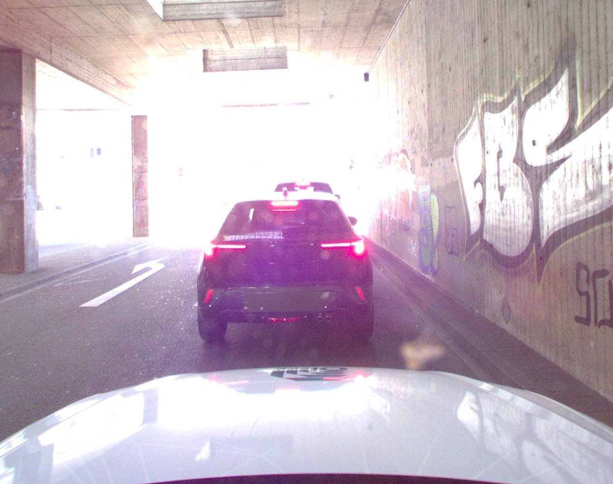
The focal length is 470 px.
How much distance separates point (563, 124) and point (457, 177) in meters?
2.52

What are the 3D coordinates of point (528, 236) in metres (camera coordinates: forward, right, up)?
(4.29, 2.02, 0.07)

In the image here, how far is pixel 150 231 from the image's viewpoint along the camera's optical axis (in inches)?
618

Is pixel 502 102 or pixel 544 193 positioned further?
pixel 502 102

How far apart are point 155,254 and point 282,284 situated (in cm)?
818

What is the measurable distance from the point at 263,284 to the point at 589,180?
2.73 meters

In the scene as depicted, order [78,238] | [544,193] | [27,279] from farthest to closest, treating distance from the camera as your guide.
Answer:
[78,238] > [27,279] > [544,193]

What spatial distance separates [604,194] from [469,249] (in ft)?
8.66

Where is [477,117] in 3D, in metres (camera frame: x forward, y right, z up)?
(5.28, 1.97, 1.43)

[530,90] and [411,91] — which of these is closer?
[530,90]

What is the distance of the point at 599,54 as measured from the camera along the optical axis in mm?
3076

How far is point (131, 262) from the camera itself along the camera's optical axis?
1041 centimetres

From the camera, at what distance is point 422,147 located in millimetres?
7659

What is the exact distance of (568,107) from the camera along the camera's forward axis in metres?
3.46

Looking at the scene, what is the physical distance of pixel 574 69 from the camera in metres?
3.36

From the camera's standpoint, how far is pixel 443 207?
6747 millimetres

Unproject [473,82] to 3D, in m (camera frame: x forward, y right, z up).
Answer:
(5.33, 1.95, 1.85)

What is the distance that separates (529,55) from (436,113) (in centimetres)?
284

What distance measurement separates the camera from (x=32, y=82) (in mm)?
8542

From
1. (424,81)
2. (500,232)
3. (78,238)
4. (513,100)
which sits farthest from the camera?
(78,238)

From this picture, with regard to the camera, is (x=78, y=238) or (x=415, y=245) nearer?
(x=415, y=245)

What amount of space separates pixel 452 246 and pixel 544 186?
2.52 m

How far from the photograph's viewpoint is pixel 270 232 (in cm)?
448
